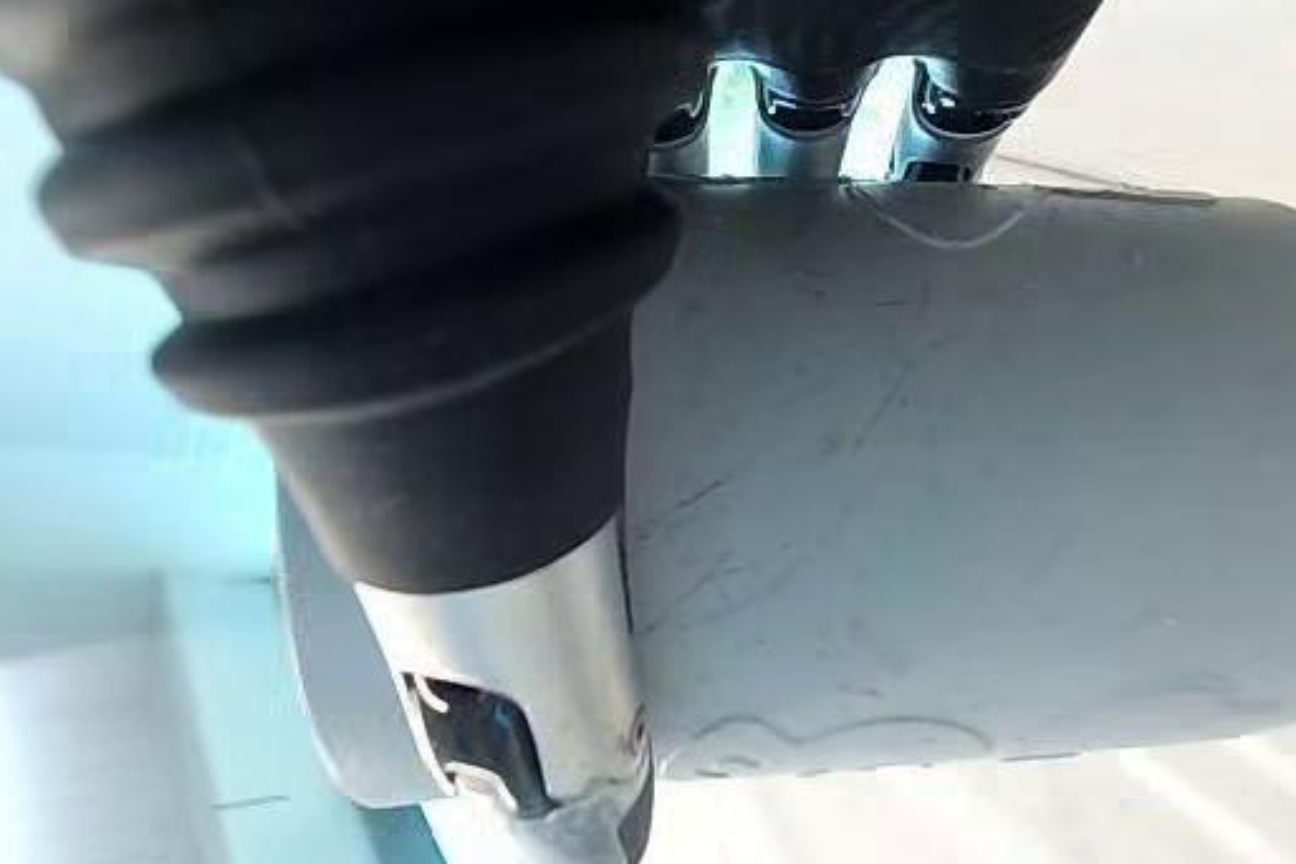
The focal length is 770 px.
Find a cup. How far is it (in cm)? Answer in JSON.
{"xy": [1016, 483], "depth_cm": 8.8}
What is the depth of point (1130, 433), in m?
0.09
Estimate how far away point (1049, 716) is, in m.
0.09
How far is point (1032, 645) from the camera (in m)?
0.09
